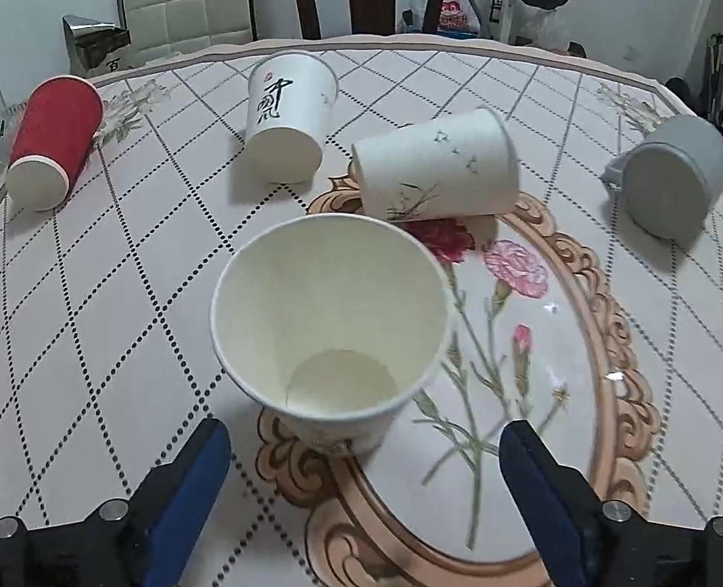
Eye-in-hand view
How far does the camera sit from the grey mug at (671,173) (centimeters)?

22.8 cm.

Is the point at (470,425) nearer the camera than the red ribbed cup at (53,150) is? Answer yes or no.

Yes.

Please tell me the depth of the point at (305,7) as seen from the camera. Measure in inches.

34.8 in.

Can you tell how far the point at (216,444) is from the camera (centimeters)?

9.9 cm.

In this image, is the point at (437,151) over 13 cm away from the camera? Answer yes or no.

Yes.

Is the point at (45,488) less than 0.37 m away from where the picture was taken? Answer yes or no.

Yes.

